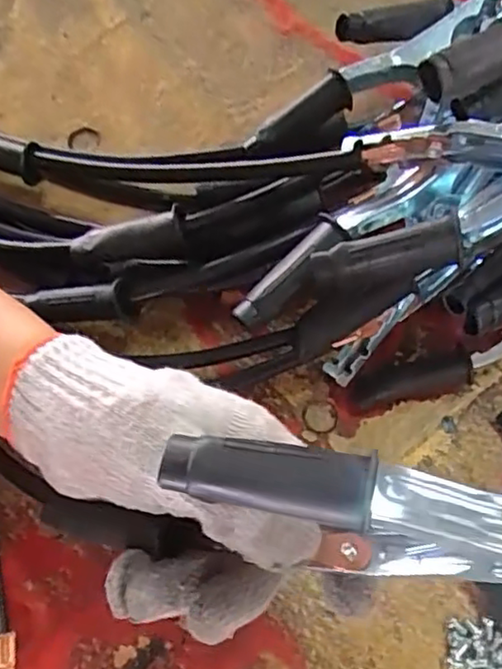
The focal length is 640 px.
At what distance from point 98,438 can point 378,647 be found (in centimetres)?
18.2

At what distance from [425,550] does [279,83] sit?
12.92 inches

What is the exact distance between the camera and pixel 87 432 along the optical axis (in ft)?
0.74

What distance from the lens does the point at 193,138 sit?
1.388 ft

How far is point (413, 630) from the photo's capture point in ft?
0.97

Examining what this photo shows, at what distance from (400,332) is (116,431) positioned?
0.598 ft

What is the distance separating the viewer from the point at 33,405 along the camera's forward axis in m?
0.24

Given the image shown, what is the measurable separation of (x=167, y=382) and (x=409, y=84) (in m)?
0.22

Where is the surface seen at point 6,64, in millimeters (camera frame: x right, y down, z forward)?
(-156, -167, 465)

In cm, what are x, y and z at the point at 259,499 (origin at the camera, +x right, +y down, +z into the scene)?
(0.3, 4.7, 17.4)

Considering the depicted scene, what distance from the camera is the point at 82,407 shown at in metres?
0.23

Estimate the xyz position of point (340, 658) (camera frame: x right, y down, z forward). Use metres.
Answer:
(0.045, 0.163, 0.294)

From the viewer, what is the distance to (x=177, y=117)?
1.390ft

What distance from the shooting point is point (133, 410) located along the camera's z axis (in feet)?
0.74

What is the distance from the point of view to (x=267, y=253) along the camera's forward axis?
1.124ft

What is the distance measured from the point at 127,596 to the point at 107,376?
80 mm

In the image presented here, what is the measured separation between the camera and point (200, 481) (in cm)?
17.6
